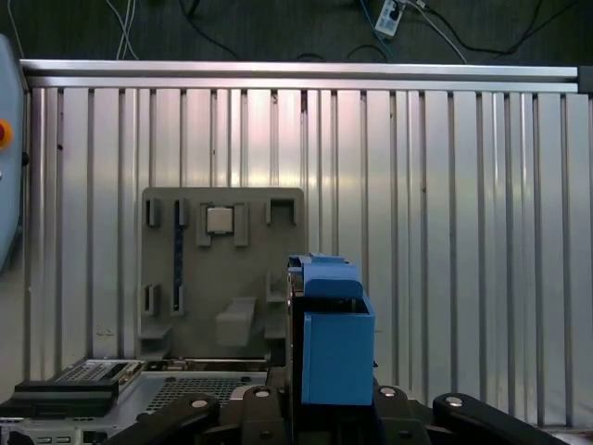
1. Give three numbers, x, y, z, in millimeters: the position of the small square silver chip relative to the camera, with axes x right, y down, z forward.
(-94, -8, 465)
2. Express the location of the disk relative to the camera as a 3D vector in millimeters, with the axes being x right, y down, z forward.
(12, 34, 106)
